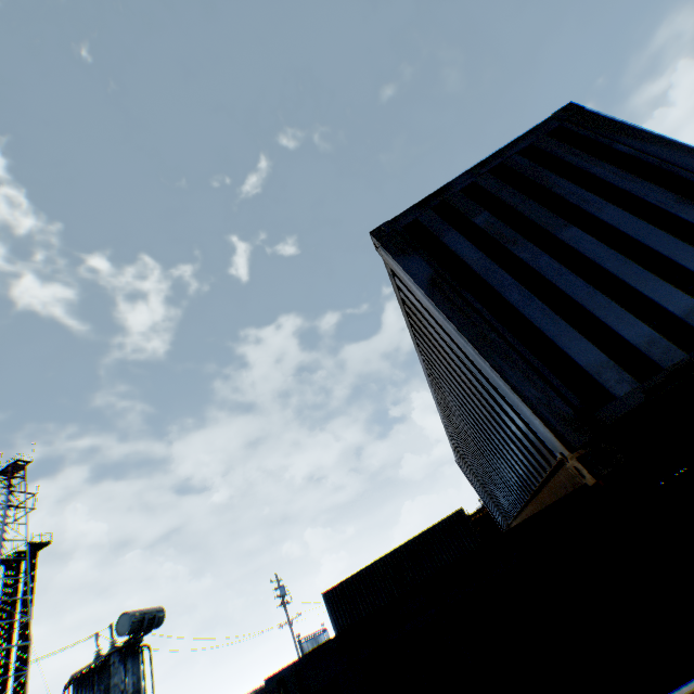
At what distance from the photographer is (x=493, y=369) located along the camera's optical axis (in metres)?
2.66

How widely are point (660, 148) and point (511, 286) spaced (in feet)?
6.25

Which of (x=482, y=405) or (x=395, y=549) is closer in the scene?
(x=482, y=405)

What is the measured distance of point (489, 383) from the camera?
3217mm

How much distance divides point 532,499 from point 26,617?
5157cm

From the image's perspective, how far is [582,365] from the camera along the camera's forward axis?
2471 mm

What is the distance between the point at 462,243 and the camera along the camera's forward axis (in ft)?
11.0

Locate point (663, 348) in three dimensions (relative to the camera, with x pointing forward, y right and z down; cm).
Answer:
(236, 215, 1)

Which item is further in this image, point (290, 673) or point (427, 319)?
point (427, 319)

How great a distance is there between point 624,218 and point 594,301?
89cm

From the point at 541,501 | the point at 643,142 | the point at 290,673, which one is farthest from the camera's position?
the point at 541,501

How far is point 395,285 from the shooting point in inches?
176

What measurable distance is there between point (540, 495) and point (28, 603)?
177 ft

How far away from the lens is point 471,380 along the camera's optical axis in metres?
3.85

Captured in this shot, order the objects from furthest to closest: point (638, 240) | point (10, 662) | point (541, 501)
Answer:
point (10, 662) → point (541, 501) → point (638, 240)

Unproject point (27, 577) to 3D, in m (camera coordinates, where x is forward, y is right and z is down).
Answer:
(36.50, -33.59, 24.24)

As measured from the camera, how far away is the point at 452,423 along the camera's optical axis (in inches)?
299

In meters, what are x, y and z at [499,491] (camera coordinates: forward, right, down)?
(7.15, 3.14, 2.98)

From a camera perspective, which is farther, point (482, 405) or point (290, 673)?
point (482, 405)

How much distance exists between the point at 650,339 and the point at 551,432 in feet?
3.17

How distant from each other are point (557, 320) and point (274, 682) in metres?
3.27

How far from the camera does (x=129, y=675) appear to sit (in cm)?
1326

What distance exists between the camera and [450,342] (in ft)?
11.9
